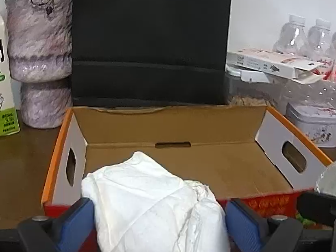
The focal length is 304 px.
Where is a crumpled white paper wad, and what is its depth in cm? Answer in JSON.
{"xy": [162, 224], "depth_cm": 13.5}
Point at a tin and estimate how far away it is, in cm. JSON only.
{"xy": [317, 123], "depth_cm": 49.3}
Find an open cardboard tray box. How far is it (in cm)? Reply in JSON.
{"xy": [244, 155], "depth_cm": 47.8}
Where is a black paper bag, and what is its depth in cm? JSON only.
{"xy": [152, 21], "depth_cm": 45.4}
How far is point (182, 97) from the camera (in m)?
0.502
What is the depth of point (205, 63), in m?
0.476
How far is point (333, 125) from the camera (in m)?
0.497
